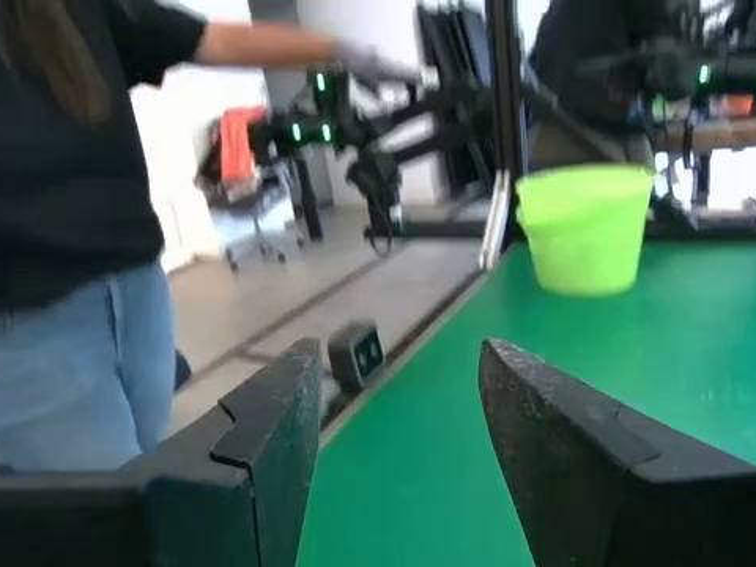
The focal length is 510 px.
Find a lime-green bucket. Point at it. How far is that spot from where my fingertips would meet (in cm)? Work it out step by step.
Where the fingertips would meet: pixel (416, 369), depth ~ 10.9 cm
Lime-green bucket: pixel (583, 202), depth ~ 51.6 cm
Forward = object depth - fingertip depth = 51.6 - 10.9 = 40.7 cm
Right of the fingertips ~ 20.9 cm
Down from the fingertips ~ -9.9 cm
Straight-line distance = sqrt(forward**2 + right**2 + down**2) = sqrt(40.7**2 + 20.9**2 + (-9.9)**2) = 46.8 cm
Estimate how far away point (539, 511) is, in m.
0.080
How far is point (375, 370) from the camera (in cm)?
46.9
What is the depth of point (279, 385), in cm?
8.2
